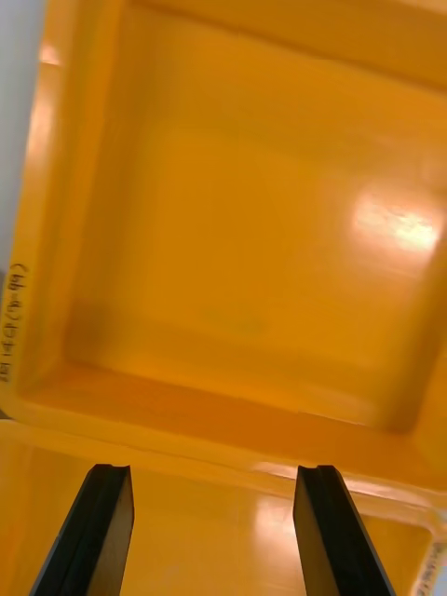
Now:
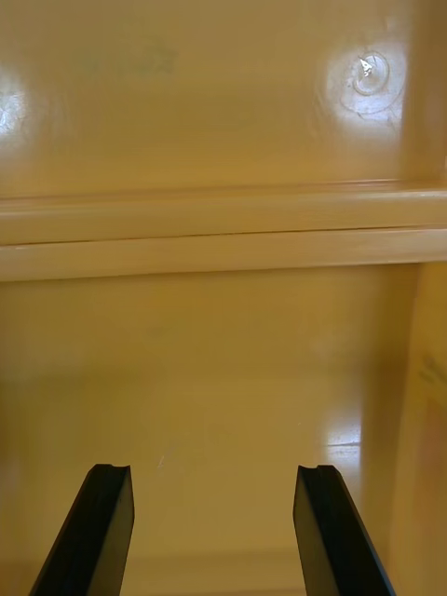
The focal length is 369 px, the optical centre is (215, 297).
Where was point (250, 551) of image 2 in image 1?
out of view
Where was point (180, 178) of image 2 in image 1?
[242, 393]
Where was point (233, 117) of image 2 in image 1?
[287, 367]
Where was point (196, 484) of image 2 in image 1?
[182, 593]
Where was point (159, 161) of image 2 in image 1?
[232, 379]
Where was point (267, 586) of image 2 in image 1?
out of view
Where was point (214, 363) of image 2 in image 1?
[224, 511]
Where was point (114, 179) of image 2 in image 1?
[199, 382]
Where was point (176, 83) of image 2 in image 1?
[259, 339]
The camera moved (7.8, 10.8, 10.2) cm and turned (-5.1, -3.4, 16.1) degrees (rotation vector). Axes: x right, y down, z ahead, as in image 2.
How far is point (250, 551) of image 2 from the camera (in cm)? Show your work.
Same point in image 1: out of view, so can't triangulate
Estimated depth: about 28.1 cm
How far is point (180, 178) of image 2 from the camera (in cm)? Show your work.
Same point in image 1: (242, 393)
Lens distortion: small
Corrected for the turn = (242, 393) rotated by (5.1, 3.4, -16.1) degrees = (284, 346)
Disparity in y = 346 - 178 = 168 px
Pixels from centre = 346 - 297 = 49 px
Depth = (focal length * move down - pixels from centre * move ahead) / disparity = (369 * 10.8 - 49 * 10.2) / 168 = (3985.2 - 499.8) / 168 = 3485.4 / 168 = 20.7 cm
